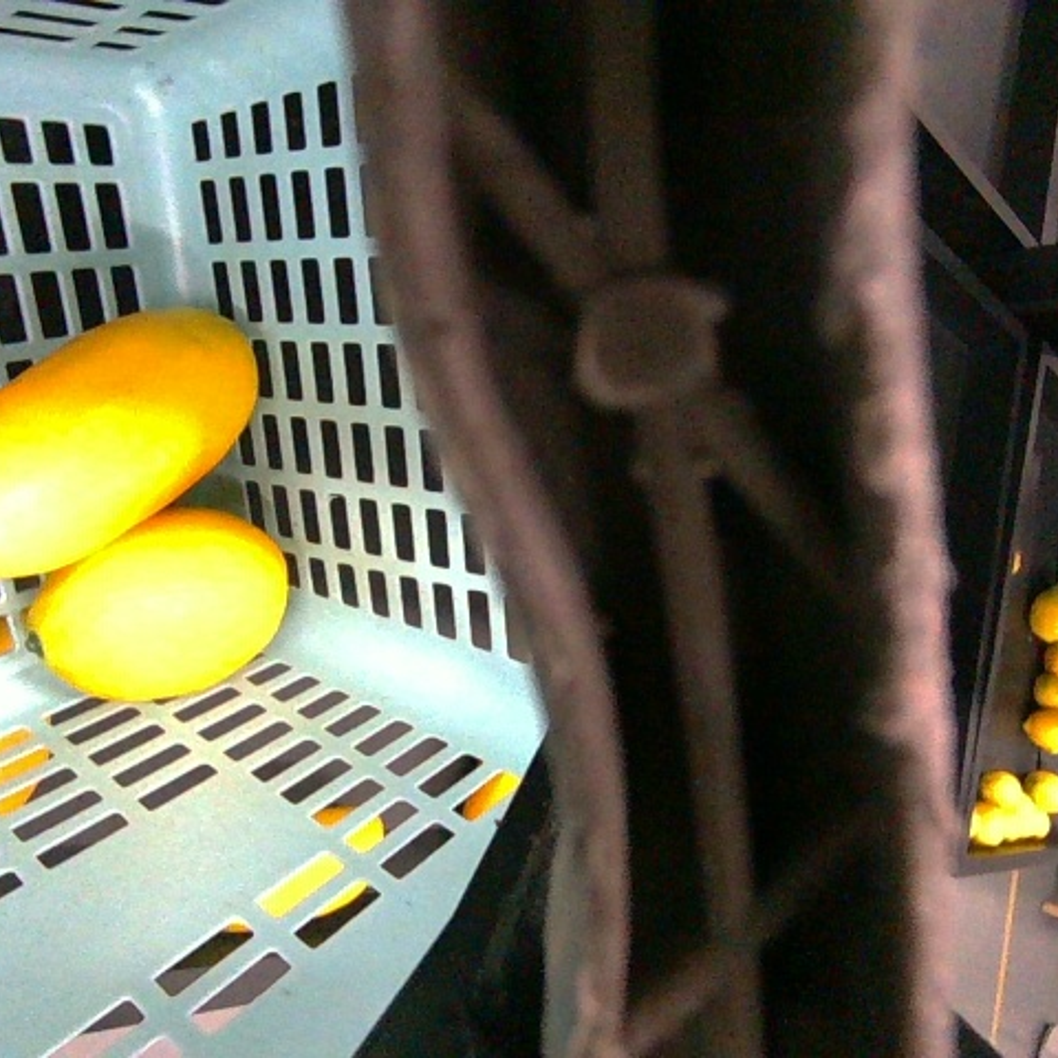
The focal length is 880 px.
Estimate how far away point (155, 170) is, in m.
0.295
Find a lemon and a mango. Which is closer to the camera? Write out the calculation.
Lemon: at (164, 602), depth ≈ 28.2 cm
Mango: at (84, 441), depth ≈ 24.7 cm
Compare the depths: 24.7 < 28.2
Closer: mango
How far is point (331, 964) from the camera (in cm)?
20.6
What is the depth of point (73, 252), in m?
0.285
